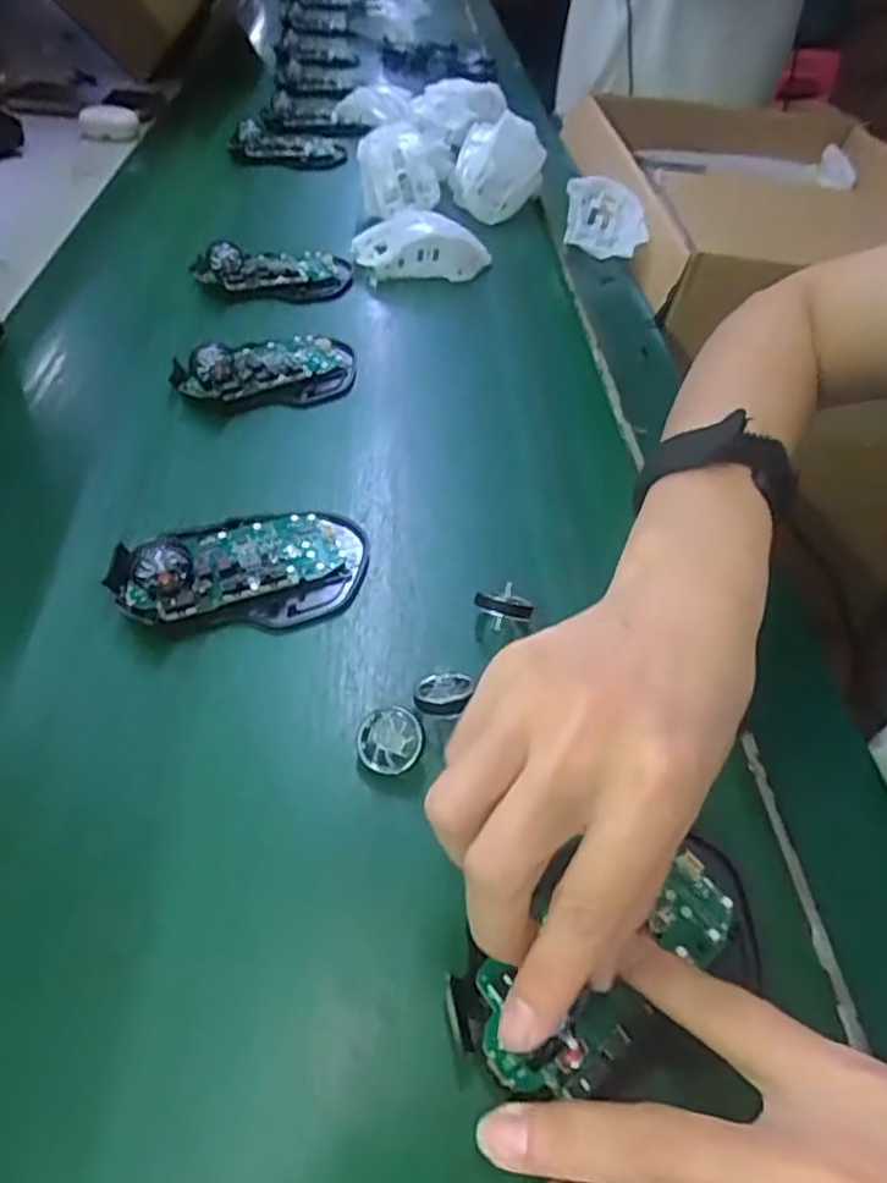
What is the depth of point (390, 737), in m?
0.282
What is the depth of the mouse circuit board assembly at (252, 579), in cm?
34.9
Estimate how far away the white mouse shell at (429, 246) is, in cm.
58.6
